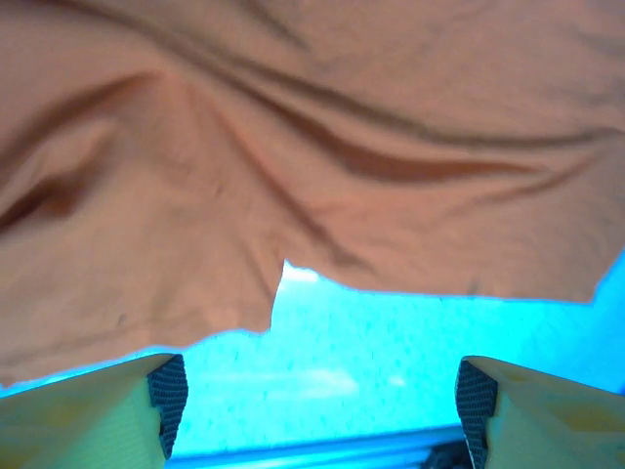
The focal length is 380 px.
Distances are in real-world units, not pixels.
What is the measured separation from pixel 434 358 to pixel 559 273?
0.150 m

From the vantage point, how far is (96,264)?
0.208m

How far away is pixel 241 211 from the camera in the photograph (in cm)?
22.4

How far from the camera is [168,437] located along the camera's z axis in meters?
0.086

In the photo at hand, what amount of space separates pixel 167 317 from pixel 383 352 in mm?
187

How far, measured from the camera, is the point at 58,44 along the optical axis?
0.520ft

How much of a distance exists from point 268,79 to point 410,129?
95 millimetres

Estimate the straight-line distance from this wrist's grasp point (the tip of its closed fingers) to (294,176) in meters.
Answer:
0.149

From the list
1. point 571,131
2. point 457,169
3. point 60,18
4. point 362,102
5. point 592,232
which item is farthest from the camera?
point 592,232

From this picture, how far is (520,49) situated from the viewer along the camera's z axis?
0.237 meters

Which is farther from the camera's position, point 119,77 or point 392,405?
point 392,405

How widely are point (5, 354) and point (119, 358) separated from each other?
59 millimetres

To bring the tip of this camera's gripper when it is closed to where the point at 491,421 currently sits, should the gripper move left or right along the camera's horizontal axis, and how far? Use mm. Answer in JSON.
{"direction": "right", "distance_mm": 34}

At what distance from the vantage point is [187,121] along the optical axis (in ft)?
0.625

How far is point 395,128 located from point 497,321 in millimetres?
247

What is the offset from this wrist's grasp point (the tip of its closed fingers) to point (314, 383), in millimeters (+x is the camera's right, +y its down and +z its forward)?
(1, 92, 227)

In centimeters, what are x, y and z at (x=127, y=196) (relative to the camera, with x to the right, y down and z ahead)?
(-9.6, -1.9, 19.7)

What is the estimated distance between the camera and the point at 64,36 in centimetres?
15.8

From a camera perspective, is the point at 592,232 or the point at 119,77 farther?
the point at 592,232

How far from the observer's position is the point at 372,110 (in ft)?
0.729

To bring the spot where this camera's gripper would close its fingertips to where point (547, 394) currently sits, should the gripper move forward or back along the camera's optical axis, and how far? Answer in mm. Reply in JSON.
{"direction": "back", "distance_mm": 23}

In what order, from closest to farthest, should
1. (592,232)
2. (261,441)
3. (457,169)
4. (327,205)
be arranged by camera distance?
1. (327,205)
2. (457,169)
3. (261,441)
4. (592,232)

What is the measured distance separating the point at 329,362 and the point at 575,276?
272mm

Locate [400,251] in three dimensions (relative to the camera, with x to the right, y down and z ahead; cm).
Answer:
(6.6, 1.3, 28.3)

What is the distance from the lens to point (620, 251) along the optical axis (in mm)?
394

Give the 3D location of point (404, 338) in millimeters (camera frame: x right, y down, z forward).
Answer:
(81, 92, 335)

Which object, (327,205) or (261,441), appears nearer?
(327,205)
